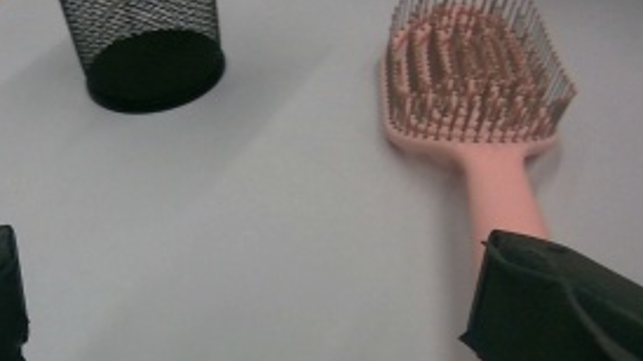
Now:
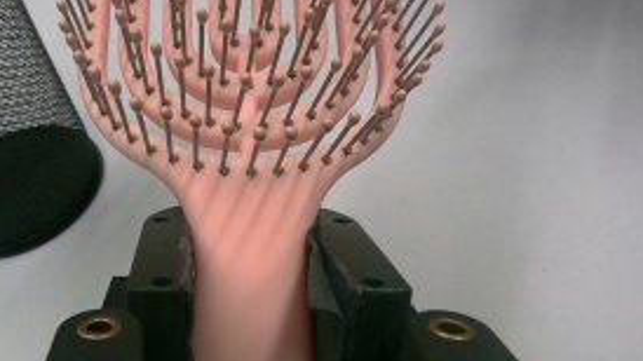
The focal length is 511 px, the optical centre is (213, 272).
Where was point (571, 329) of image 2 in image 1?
[594, 168]
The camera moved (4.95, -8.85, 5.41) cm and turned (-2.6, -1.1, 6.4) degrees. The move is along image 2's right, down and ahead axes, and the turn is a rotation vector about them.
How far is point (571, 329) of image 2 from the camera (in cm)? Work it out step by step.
Same point in image 1: (594, 168)
Lens distortion: small
Corrected for the turn = (594, 168) rotated by (2.6, 1.1, -6.4) degrees = (599, 98)
Shift in y = 98 - 329 = -231 px
Pixels from centre = 98 - 272 = -174 px
Depth = (focal length * move down - pixels from centre * move ahead) / shift = (511 * (-8.85) - (-174) * 5.41) / (-231) = (-4522.35 - (-941.34)) / (-231) = -3581.01 / (-231) = 15.5 cm
